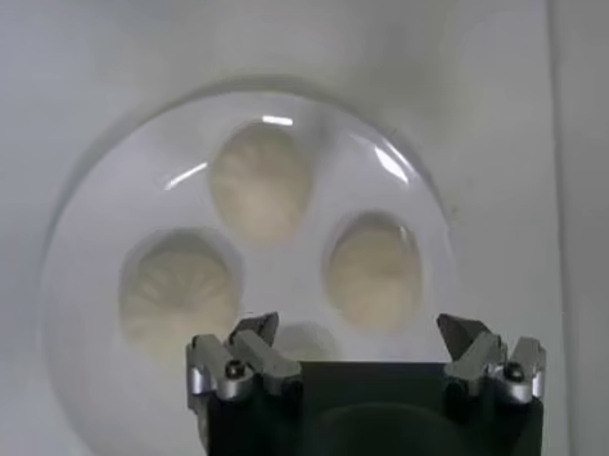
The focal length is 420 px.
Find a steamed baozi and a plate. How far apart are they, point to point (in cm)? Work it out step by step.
Steamed baozi: pixel (260, 185), depth ≈ 33.2 cm
Plate: pixel (91, 203), depth ≈ 29.4 cm
Gap across the image ≈ 11.3 cm
Depth gap = 33.2 - 29.4 = 3.8 cm
Distance = √(gap across the image² + depth gap²) = √(11.3² + 3.8²) = 11.9 cm
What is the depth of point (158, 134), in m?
0.301
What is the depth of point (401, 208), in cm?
36.1
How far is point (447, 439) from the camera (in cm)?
12.3
